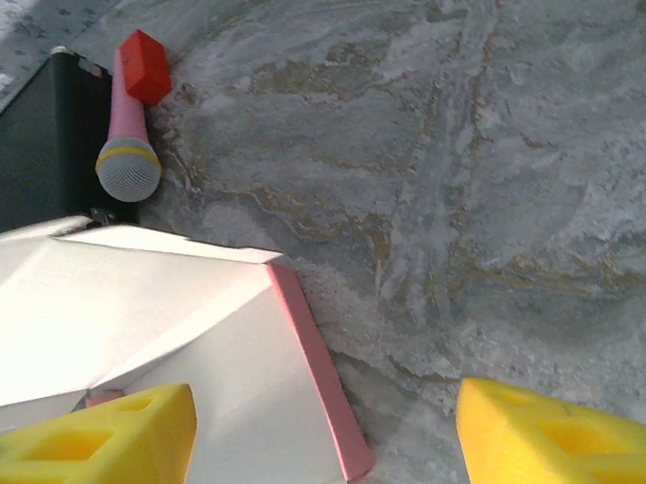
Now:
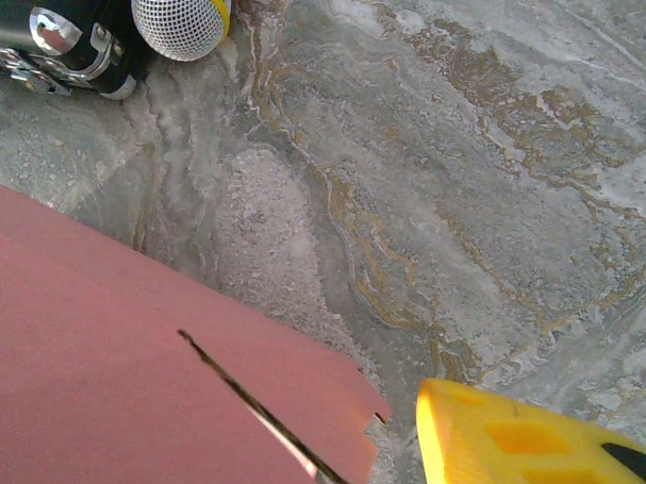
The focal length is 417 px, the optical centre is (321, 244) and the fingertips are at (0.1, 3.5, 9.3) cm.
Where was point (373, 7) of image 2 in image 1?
[222, 92]
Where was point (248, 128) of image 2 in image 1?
[199, 202]
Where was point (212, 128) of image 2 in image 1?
[183, 219]
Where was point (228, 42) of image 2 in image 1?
[166, 170]
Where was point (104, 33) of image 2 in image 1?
[98, 211]
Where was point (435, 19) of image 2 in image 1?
[253, 71]
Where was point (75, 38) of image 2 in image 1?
[84, 224]
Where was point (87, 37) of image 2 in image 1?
[91, 218]
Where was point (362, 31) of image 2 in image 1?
[224, 107]
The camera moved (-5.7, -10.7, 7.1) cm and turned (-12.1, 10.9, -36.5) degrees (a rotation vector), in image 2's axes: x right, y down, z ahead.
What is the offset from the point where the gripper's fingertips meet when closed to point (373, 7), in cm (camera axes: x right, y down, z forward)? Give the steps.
Same point in image 1: (222, 92)
Lens distortion: small
Corrected for the turn = (222, 92) rotated by (12.1, -10.9, 36.5) degrees = (284, -84)
Parallax in y = -84 - 7 = -91 px
Pixels from centre = -84 - 244 = -328 px
Depth = (focal length × move down - pixels from centre × move ahead) / parallax = (417 × (-10.7) - (-328) × 7.1) / (-91) = (-4461.9 - (-2328.8)) / (-91) = -2133.1 / (-91) = 23.4 cm
Right of the camera = (x - centre x) × depth / focal length = (373 - 321) × 23.4 / 417 = 2.9 cm
Down from the camera = (y - centre y) × depth / focal length = (7 - 244) × 23.4 / 417 = -13.3 cm
From the fingertips = (right, down, depth) - fingertips = (2.9, -13.3, 23.4) - (0.1, 3.5, 9.3) = (2.8, -16.8, 14.1) cm
Between the fingers? no
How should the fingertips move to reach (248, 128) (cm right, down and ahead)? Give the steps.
Same point in image 1: (199, 202)
Lens distortion: small
Corrected for the turn = (199, 202) rotated by (12.1, -10.9, 36.5) degrees = (188, 8)
Parallax in y = 8 - 128 = -120 px
Pixels from centre = 8 - 244 = -236 px
Depth = (focal length × move down - pixels from centre × move ahead) / parallax = (417 × (-10.7) - (-236) × 7.1) / (-120) = (-4461.9 - (-1675.6)) / (-120) = -2786.3 / (-120) = 23.2 cm
Right of the camera = (x - centre x) × depth / focal length = (248 - 321) × 23.2 / 417 = -4.1 cm
Down from the camera = (y - centre y) × depth / focal length = (128 - 244) × 23.2 / 417 = -6.5 cm
From the fingertips = (right, down, depth) - fingertips = (-4.1, -6.5, 23.2) - (0.1, 3.5, 9.3) = (-4.2, -10.0, 13.9) cm
Between the fingers? no
